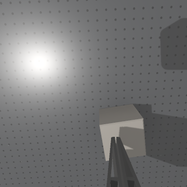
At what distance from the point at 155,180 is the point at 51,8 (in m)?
0.225

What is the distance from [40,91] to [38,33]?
0.056 m

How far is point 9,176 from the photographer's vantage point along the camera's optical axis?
0.167 meters

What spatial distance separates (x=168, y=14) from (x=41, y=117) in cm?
16.1

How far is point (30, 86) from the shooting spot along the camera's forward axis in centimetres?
13.6

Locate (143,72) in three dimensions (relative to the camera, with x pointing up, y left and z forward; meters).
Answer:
(0.021, -0.050, 0.128)

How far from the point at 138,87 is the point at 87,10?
3.42 inches

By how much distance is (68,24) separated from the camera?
0.391 feet

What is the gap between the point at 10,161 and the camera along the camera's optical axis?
0.161 m

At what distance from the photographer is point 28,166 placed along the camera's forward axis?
6.40 inches

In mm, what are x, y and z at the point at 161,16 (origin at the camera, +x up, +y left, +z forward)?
(69, -61, 114)

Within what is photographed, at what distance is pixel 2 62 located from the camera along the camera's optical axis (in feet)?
0.428

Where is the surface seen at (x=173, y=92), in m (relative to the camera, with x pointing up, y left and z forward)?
(0.001, -0.084, 0.132)

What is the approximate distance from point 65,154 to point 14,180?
7.8cm

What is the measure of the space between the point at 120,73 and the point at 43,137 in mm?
112

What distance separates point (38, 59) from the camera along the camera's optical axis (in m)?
0.128

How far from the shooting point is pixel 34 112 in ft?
0.470

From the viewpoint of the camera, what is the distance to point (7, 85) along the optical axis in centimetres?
13.6
